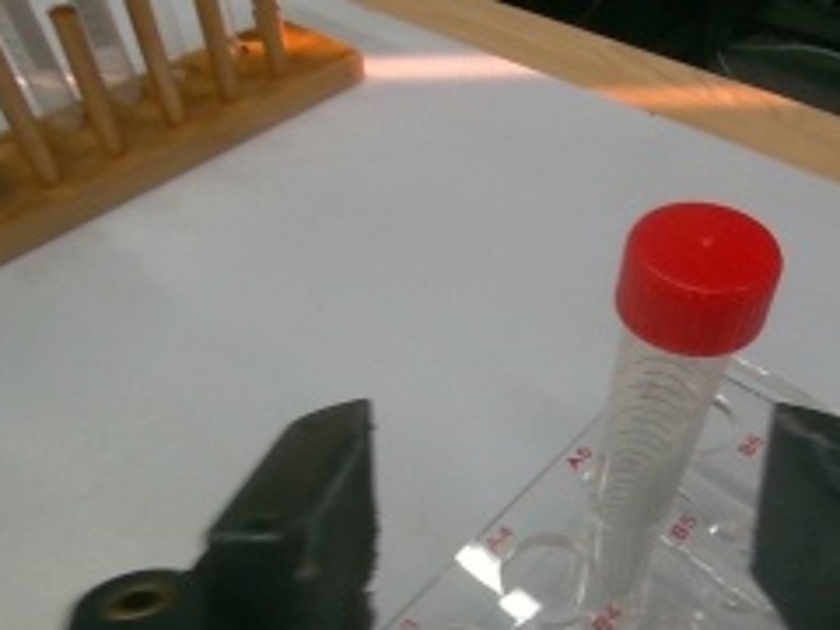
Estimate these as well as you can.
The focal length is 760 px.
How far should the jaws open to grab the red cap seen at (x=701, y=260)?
It measures about 0.7 in.
